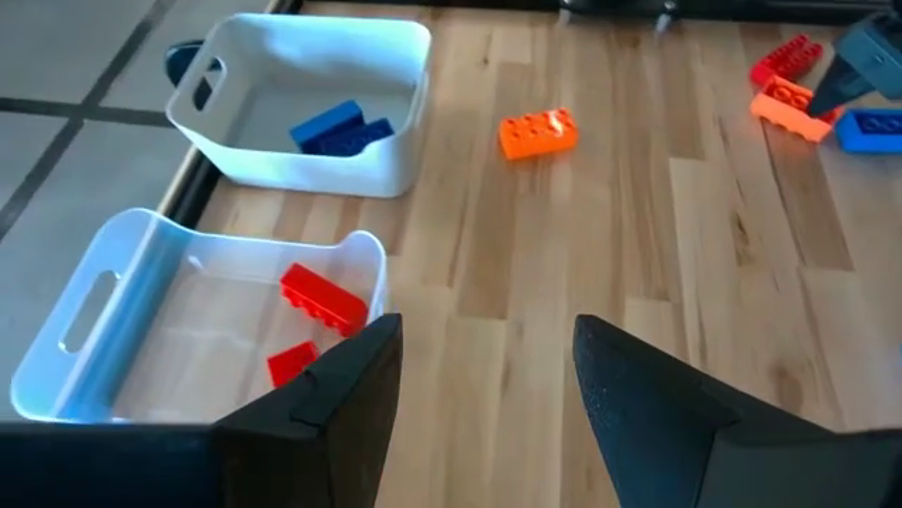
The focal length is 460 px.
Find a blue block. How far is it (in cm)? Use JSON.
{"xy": [868, 127], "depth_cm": 38.7}
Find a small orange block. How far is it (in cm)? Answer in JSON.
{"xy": [540, 133], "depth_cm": 39.9}
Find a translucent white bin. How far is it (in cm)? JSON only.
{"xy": [199, 318], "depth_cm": 34.6}
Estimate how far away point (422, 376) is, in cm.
32.3
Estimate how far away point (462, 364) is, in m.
0.325
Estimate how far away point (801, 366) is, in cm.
31.4
